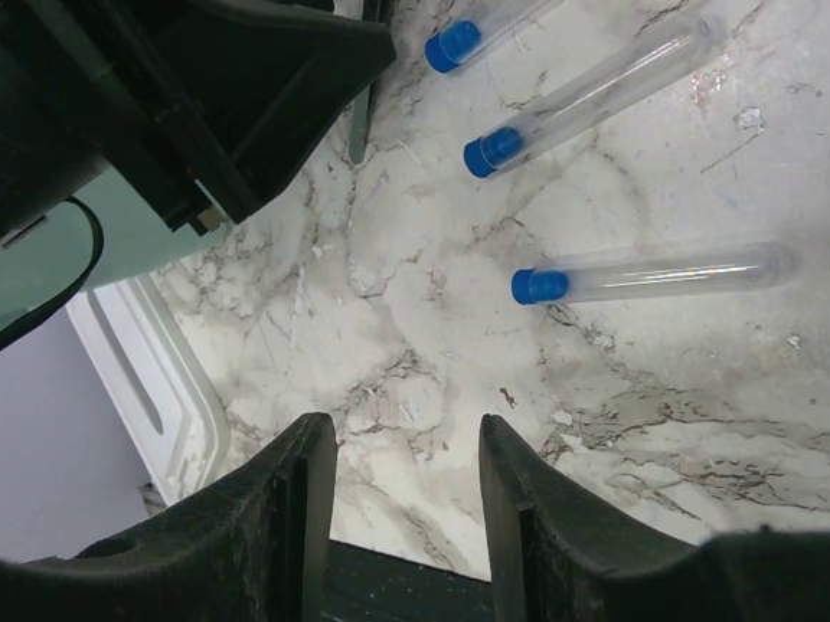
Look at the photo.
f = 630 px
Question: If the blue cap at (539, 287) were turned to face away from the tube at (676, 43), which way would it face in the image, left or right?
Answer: left

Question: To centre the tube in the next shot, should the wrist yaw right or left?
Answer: right

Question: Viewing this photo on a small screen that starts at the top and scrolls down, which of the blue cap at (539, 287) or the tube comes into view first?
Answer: the tube

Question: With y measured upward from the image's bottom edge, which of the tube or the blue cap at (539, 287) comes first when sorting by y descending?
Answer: the tube

